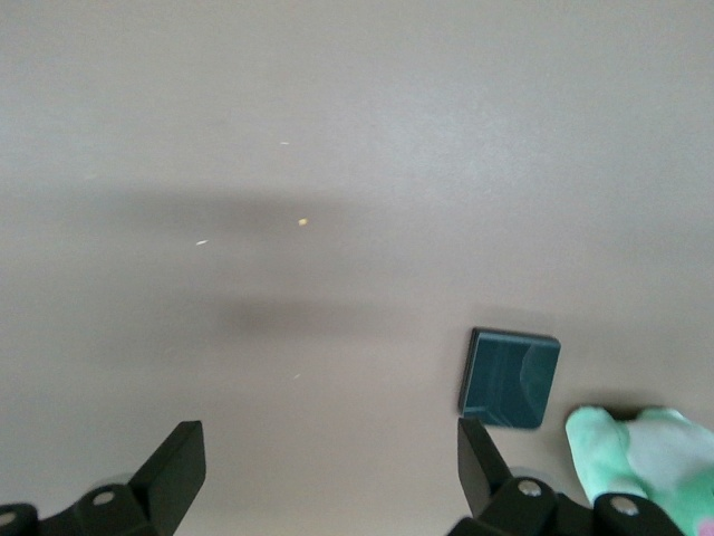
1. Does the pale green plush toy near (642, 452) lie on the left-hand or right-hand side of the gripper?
right
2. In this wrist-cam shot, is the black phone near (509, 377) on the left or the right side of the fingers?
right
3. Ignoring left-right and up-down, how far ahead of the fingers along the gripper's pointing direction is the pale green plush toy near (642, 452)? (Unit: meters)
approximately 0.13m
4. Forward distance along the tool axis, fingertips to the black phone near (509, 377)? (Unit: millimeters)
approximately 194mm
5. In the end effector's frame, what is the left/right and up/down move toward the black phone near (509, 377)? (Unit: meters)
0.14m right; 0.05m down
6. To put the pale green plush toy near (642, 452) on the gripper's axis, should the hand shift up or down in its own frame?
down
